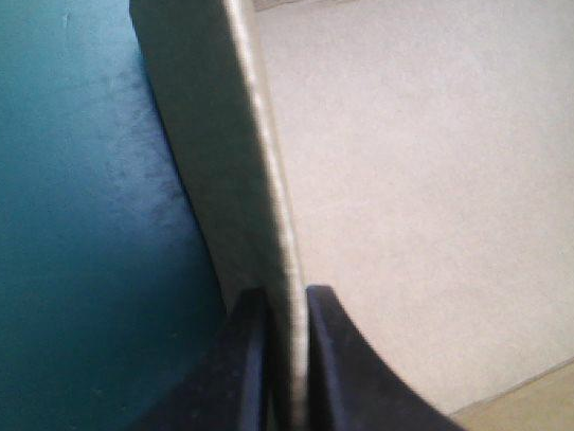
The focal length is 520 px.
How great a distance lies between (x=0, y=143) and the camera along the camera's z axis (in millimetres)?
175

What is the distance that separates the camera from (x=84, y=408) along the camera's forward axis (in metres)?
0.179

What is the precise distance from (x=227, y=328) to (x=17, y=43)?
0.139 m

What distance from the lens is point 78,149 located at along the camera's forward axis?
18.1 cm

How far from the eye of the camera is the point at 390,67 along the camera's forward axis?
0.203m

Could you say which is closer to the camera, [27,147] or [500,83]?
[27,147]

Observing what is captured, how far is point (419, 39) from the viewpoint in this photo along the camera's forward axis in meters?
0.207

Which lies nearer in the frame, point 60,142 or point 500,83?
point 60,142

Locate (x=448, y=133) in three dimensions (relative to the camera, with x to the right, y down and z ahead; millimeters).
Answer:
(65, -33, 210)

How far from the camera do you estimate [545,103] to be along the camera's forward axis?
22.2cm

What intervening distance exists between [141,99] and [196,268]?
64 mm

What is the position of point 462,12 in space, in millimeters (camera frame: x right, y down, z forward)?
(72, -84, 212)

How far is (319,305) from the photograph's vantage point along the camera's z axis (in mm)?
105

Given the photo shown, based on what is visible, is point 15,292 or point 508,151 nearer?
point 15,292

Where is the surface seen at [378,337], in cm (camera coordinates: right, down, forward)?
(3.5, 4.6, 20.2)

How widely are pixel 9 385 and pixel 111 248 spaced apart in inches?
2.08

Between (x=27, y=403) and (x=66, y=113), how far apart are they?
9.6cm

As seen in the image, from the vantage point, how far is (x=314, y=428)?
95 millimetres

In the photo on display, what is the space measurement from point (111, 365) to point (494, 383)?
14.8 centimetres

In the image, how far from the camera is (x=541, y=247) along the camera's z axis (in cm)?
22.2

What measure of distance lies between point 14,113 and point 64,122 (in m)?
0.016
